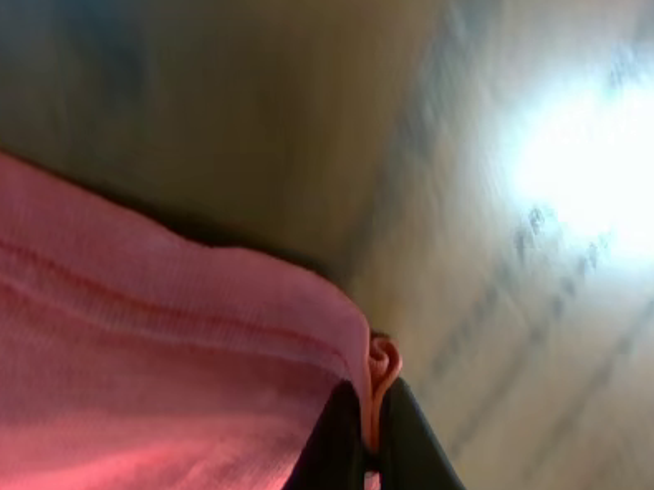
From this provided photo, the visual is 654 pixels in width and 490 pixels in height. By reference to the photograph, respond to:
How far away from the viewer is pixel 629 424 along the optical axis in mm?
101

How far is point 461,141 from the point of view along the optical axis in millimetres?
73

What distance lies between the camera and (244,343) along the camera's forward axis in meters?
0.089

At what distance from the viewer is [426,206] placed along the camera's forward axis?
0.079 metres

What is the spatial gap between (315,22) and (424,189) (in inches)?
1.08

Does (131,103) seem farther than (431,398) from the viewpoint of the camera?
No

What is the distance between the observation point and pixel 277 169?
77 mm

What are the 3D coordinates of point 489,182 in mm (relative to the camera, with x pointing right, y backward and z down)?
(24, -76, -9)

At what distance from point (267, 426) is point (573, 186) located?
65 millimetres

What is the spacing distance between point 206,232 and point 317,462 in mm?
36

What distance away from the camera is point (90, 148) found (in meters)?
0.076

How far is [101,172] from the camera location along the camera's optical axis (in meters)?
0.078

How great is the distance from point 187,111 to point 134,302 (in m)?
0.031

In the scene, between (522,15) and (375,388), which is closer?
(522,15)

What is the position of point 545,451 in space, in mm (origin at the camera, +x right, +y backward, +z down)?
(44, -105, 41)

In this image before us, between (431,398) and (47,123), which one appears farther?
(431,398)

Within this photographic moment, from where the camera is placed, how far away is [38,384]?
0.092 metres

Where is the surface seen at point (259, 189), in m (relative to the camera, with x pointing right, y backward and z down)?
(-0.010, -0.078, -0.008)

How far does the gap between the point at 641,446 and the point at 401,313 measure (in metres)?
0.061

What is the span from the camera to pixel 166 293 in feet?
0.278
